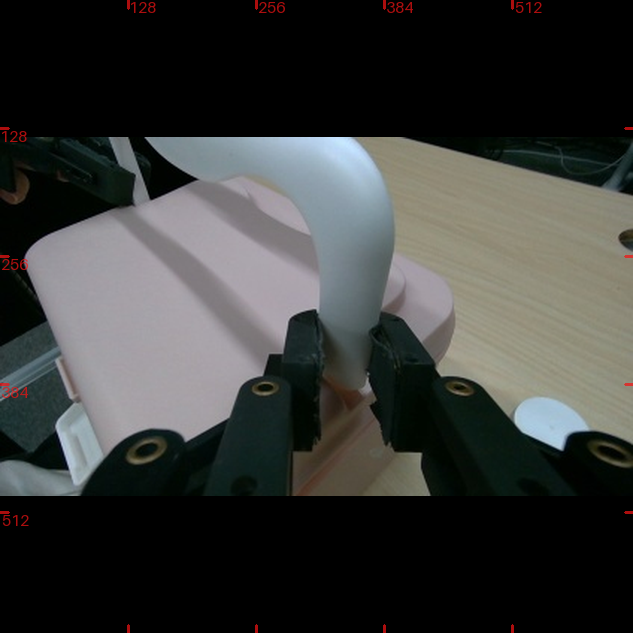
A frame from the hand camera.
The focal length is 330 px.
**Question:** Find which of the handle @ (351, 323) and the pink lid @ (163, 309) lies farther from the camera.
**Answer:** The pink lid.

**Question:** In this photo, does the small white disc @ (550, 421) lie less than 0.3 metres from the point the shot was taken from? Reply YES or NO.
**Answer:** YES.

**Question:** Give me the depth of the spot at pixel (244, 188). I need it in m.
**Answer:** 0.227 metres.

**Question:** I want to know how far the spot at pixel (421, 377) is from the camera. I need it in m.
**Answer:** 0.073 metres.

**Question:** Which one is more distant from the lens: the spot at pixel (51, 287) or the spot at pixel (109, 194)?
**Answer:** The spot at pixel (109, 194).

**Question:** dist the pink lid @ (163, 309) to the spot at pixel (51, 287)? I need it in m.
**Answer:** 0.070 metres.

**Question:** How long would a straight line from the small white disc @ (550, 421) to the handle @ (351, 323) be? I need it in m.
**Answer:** 0.190 metres.

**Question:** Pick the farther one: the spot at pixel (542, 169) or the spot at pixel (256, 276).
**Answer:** The spot at pixel (542, 169).

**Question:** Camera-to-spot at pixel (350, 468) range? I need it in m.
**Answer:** 0.162 metres.

